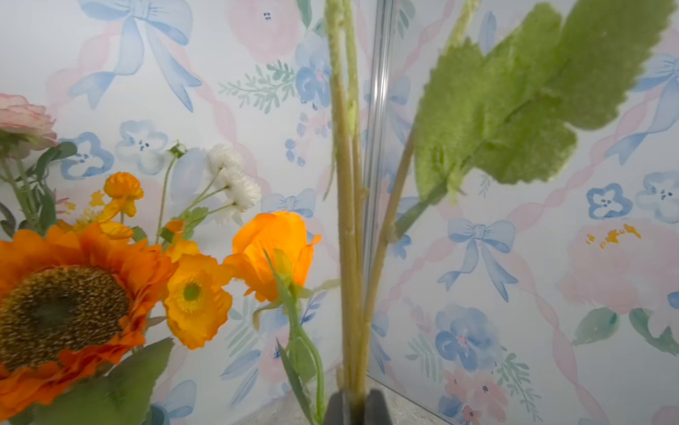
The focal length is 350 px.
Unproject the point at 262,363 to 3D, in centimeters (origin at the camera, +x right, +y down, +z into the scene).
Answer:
(-15.9, 29.6, 73.1)

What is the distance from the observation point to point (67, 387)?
0.157 m

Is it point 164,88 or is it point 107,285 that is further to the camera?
point 164,88

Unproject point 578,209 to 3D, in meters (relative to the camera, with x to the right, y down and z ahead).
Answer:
(0.423, -0.004, 0.592)

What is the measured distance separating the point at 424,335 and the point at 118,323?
75.3 centimetres

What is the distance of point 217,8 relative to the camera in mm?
569

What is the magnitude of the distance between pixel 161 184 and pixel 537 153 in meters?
0.561

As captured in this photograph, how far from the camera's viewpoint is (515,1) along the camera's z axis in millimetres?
644

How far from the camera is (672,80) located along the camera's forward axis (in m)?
0.497

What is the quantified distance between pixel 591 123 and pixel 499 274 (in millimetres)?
687

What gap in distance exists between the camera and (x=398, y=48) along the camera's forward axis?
2.739ft

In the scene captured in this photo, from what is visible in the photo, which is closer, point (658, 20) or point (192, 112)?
point (658, 20)

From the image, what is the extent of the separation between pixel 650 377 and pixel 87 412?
0.743 metres

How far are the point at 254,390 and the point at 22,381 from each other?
0.632 metres

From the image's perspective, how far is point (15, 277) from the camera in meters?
0.184

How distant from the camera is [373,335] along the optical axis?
0.929 m

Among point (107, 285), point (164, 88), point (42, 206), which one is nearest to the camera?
point (107, 285)

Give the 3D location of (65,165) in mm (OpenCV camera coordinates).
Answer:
(-348, -56, 458)

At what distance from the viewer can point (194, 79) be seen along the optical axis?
55.8cm

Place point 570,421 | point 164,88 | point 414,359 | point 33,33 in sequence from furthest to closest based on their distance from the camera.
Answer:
point 414,359 → point 570,421 → point 164,88 → point 33,33

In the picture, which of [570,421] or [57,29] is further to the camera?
[570,421]

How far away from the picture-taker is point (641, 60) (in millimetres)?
73

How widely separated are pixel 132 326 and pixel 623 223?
0.682 meters
